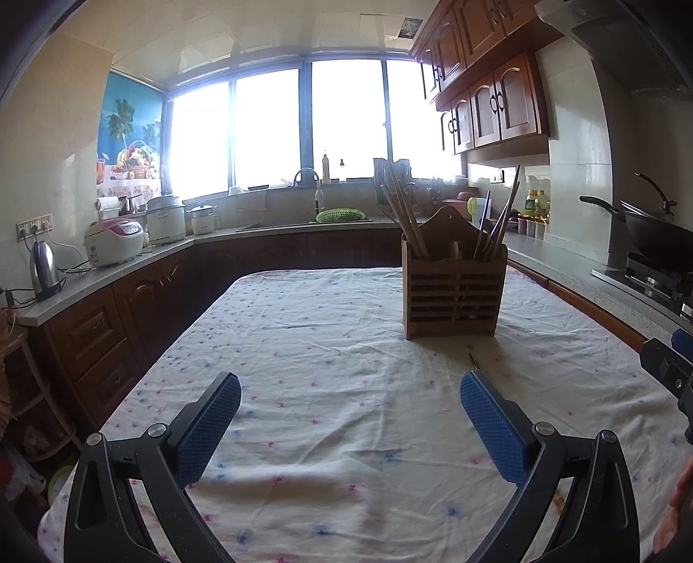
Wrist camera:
Query: How far is the slatted wooden utensil holder at <453, 290> from where the picture was taken?
A. 35 centimeters
B. 65 centimeters
C. 19 centimeters
Result: A
Query: How far is the cloth-covered table at <329, 347> from where the picture was taken?
A. 17 centimeters
B. 80 centimeters
C. 37 centimeters
Result: C
Query: How far is the surface at <309, 205> from where the picture was taken?
A. 184 centimeters
B. 301 centimeters
Result: A
Query: How far is the surface at <392, 98> from where the picture was taken?
A. 175 centimeters
B. 123 centimeters
Result: A
Query: How far is the surface at <166, 264> from where the picture was taken?
A. 451 centimeters
B. 226 centimeters
C. 113 centimeters
D. 904 centimeters
Result: C
Query: How far is the surface at <389, 249> from where the picture was taken?
A. 146 centimeters
B. 88 centimeters
Result: A
